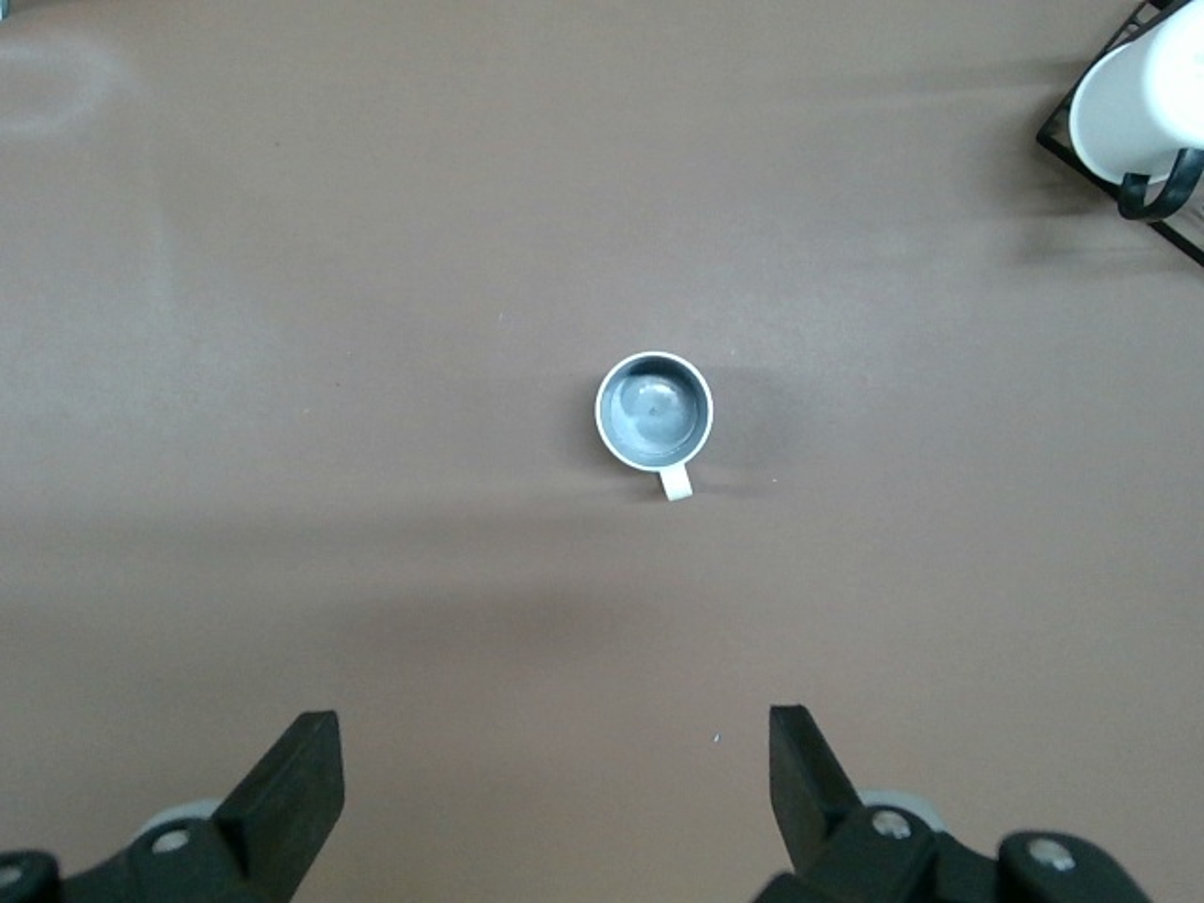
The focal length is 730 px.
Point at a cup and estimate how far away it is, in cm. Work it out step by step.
Position in the image: (653, 409)
Edges: (637, 468), (671, 354)
Span in pixels = sqrt((671 - 637)^2 + (468 - 354)^2) = 119 px
True span: about 9.4 cm
Distance = focal length * true span / span in pixels = 730 * 9.4 / 119 = 57.7 cm
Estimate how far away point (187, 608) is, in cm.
65.5
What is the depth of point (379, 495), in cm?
63.5
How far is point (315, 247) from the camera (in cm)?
62.4
